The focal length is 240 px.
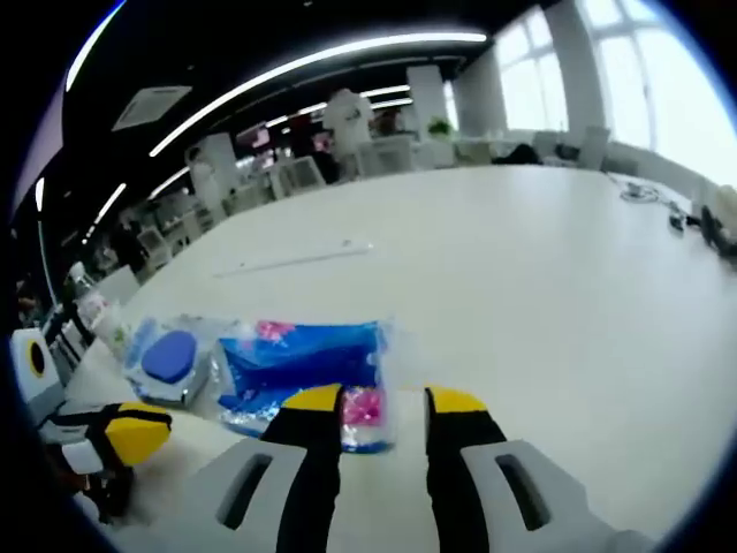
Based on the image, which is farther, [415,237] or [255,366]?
[415,237]

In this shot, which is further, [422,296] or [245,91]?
[245,91]

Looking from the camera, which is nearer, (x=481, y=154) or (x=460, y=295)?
(x=460, y=295)

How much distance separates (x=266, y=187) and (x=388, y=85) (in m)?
3.731

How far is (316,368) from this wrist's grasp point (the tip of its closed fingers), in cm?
5.6

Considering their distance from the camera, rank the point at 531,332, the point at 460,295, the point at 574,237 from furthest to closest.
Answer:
1. the point at 574,237
2. the point at 460,295
3. the point at 531,332

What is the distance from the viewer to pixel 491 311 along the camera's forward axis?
0.193 m

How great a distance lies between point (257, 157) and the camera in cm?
284.7

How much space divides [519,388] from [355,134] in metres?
2.480

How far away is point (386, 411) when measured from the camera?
0.432 ft

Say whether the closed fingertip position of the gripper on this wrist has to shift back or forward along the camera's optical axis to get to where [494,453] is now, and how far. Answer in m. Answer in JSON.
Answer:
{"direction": "back", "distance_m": 0.074}

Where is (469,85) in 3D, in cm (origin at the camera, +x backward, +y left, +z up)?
(-365.3, -188.5, 409.6)

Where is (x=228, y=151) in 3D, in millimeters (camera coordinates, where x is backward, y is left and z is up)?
(-4242, 3475, 2969)

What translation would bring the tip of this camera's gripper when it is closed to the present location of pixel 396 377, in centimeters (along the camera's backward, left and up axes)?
(-3.2, -0.1, -1.2)

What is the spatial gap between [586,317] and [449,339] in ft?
0.427

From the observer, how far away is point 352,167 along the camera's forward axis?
2.196 metres

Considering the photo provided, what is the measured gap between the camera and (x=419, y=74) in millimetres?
3897

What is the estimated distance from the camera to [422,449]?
112mm

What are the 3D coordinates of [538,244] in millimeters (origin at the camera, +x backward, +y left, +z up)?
(-265, -205, 46)

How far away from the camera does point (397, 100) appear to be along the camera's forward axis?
14.276 feet

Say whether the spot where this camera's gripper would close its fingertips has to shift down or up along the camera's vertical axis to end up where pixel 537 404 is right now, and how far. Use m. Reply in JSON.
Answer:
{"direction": "down", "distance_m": 0.022}

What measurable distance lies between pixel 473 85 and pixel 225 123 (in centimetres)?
555.3

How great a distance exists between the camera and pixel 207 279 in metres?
0.381

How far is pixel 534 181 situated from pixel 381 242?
50.8 cm

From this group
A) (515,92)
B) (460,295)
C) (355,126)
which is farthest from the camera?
(515,92)

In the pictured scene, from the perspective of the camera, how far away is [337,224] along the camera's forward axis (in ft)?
1.503

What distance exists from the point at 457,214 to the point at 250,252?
1.306 ft
